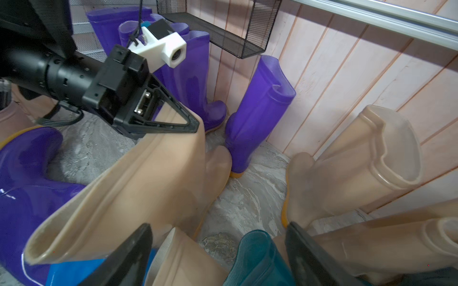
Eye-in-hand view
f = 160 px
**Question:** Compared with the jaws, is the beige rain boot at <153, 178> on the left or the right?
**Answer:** left

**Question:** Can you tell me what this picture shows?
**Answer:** A black gripper reaches in among purple, beige and teal rubber boots on a grey floor beside a pale panelled wall, with a dark wire basket above.

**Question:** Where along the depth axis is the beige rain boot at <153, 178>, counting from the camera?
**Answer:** 16.8 cm

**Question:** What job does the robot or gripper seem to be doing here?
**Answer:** It seems to be picking up or moving a beige rubber boot from among the others.

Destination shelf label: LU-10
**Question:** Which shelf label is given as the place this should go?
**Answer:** It should go to shelf LU-10.

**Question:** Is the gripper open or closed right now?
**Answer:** It looks closed, or nearly so, at the edge of a beige boot.

